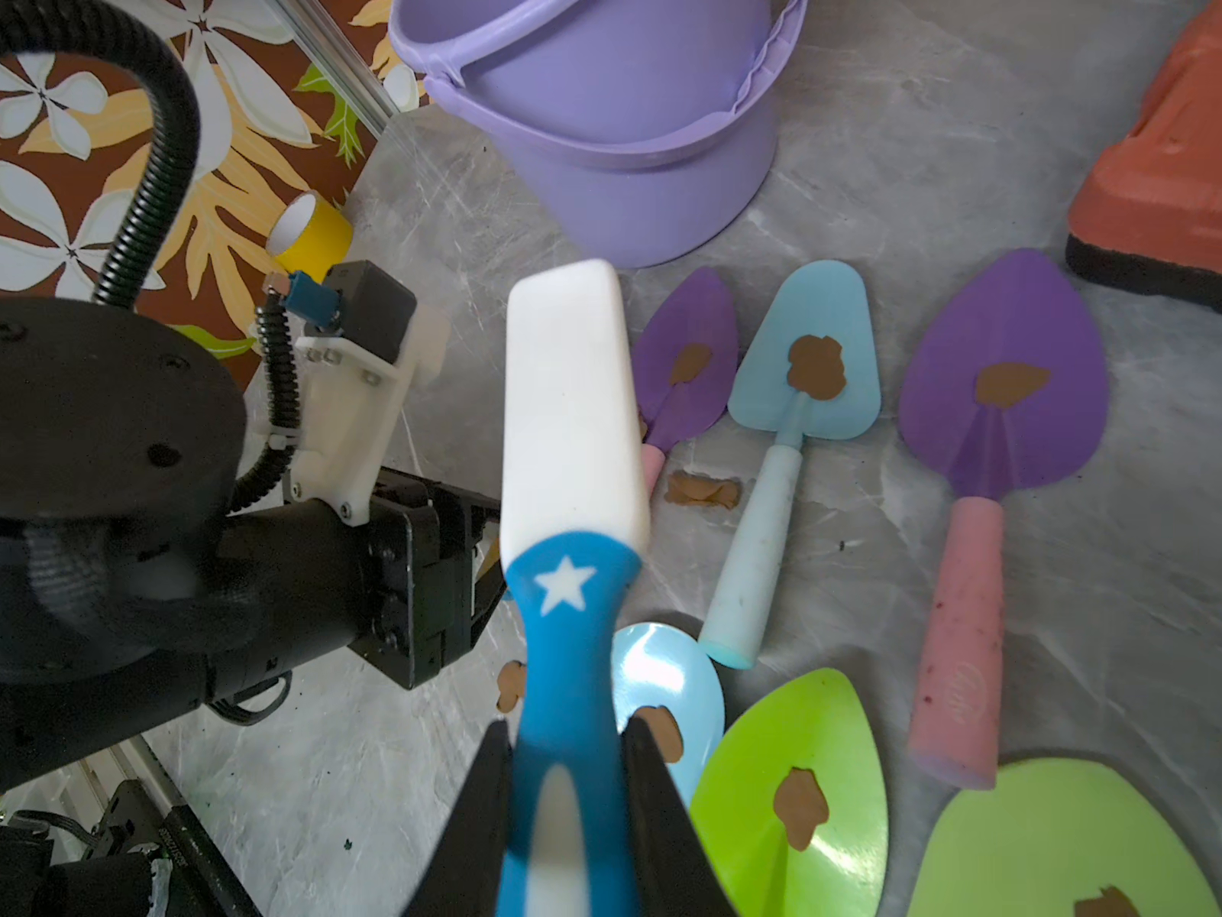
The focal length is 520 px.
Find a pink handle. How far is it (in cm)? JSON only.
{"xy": [956, 704], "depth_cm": 17.7}
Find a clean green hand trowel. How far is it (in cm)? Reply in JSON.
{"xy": [788, 810], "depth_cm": 21.3}
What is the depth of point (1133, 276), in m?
0.214
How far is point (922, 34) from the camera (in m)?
0.328
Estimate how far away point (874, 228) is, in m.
0.295
